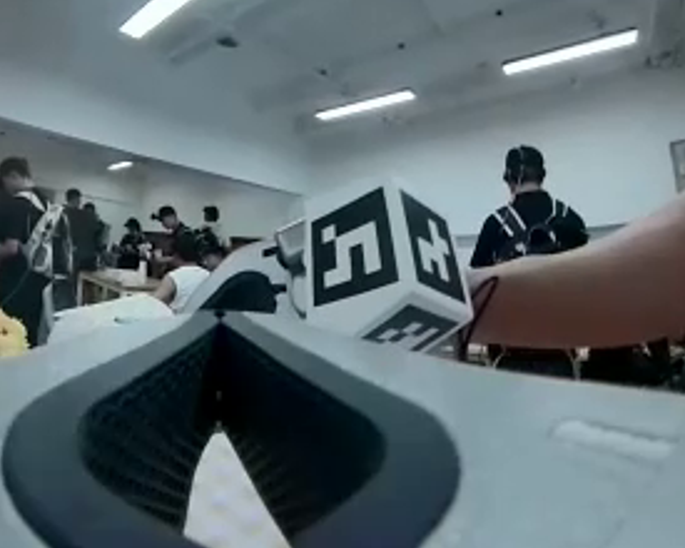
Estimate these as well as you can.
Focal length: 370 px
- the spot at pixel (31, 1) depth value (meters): 1.89
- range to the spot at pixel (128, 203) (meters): 4.62
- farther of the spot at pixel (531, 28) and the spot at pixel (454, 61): spot at pixel (454, 61)
